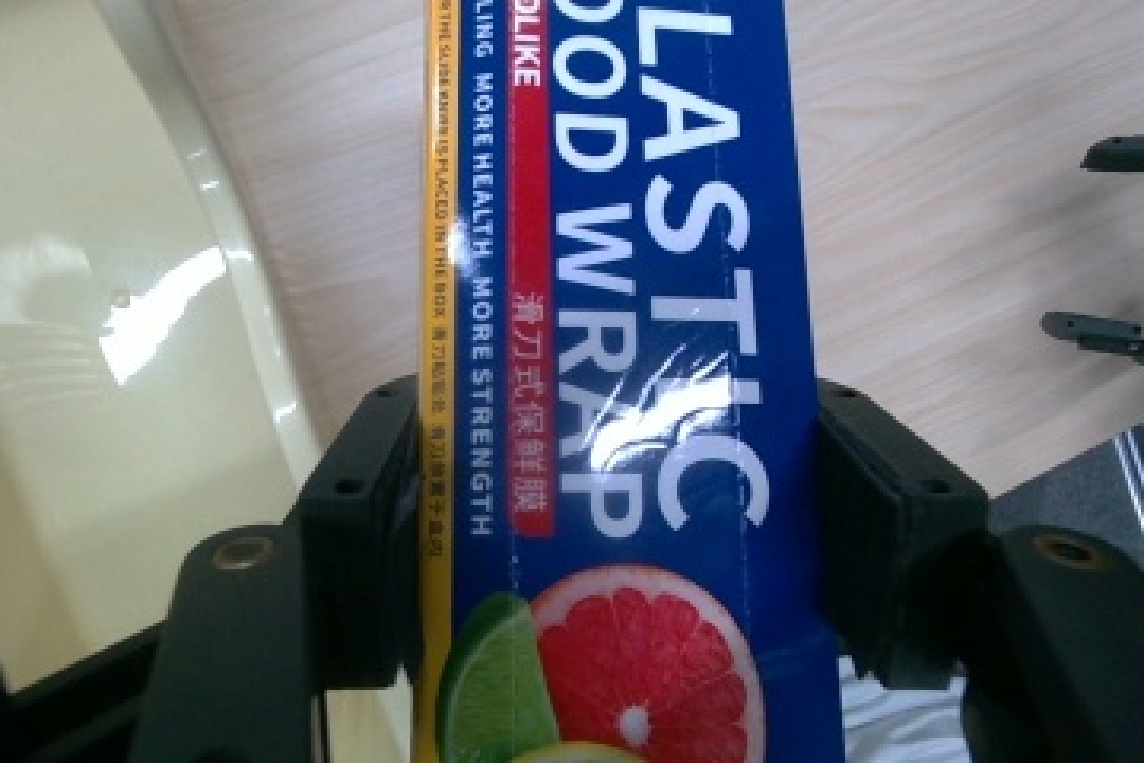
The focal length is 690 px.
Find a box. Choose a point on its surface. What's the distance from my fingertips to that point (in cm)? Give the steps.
Where the fingertips would meet: at (599, 427), depth ≈ 11.4 cm
Box: at (630, 643), depth ≈ 8.1 cm
Ahead = object depth − fingertip depth = 8.1 − 11.4 = -3.3 cm
Right of the fingertips ≈ 0.1 cm
Down from the fingertips ≈ 2.3 cm
Total distance = √(ahead² + right² + down²) = √((-3.3)² + 0.1² + 2.3²) = 4.0 cm
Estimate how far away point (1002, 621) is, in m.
0.064
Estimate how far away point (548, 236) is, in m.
0.092
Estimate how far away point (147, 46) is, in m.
0.306
